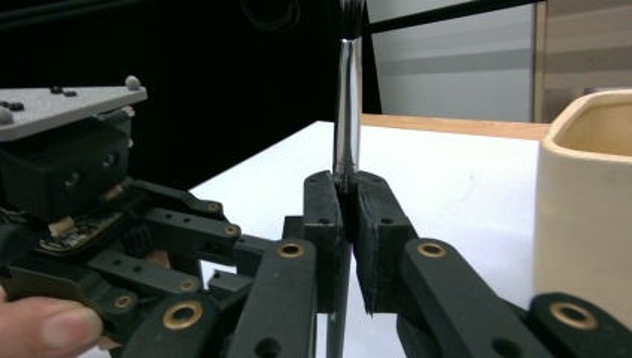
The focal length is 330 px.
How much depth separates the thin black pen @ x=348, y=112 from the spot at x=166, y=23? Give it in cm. 105.7 cm.
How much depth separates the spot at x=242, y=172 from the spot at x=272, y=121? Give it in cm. 94.5 cm.
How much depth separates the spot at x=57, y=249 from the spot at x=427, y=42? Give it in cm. 133.4 cm.
